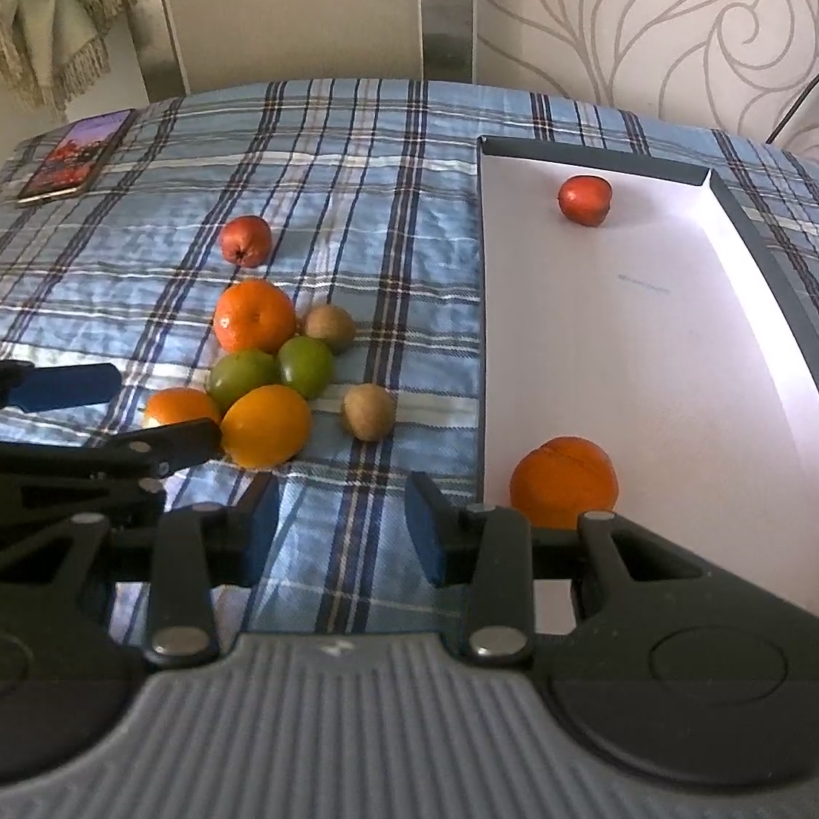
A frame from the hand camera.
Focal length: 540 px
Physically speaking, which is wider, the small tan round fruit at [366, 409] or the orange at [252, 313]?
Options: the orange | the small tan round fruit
the orange
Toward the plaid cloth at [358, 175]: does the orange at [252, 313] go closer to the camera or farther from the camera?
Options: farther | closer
farther
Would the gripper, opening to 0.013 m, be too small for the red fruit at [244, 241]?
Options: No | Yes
Yes
